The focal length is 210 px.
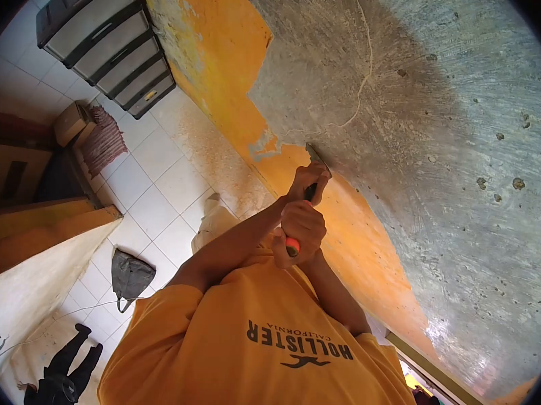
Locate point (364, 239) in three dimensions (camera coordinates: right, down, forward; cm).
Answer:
(33.2, 12.9, 67.5)

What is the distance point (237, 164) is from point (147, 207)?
0.73 meters

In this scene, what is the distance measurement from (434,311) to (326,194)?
601 millimetres

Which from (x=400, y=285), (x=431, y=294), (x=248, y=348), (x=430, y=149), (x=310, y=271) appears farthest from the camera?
(x=400, y=285)

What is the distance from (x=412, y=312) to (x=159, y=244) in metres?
1.61

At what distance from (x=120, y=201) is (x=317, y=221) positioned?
5.005 feet

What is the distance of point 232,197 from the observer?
4.744 ft

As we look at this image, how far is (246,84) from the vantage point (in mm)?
539

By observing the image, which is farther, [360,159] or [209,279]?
[360,159]

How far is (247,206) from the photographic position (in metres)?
1.49

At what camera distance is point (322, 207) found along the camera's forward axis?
2.702 feet

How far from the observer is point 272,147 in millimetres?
779

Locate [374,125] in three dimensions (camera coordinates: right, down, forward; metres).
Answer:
(0.167, -0.125, 0.287)

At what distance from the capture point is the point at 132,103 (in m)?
0.99

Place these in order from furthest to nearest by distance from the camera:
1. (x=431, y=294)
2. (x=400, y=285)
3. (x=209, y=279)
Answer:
(x=400, y=285)
(x=431, y=294)
(x=209, y=279)

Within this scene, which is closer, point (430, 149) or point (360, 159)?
point (430, 149)

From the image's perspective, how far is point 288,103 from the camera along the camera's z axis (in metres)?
0.46

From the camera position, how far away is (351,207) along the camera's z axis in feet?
1.94

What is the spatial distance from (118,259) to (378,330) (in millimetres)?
2942

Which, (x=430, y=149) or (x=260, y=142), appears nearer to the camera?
(x=430, y=149)

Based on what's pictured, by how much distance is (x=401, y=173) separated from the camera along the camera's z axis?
30.6 centimetres

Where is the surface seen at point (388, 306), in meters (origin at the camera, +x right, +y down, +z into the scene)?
(0.678, 0.589, 0.942)

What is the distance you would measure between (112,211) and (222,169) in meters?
0.87
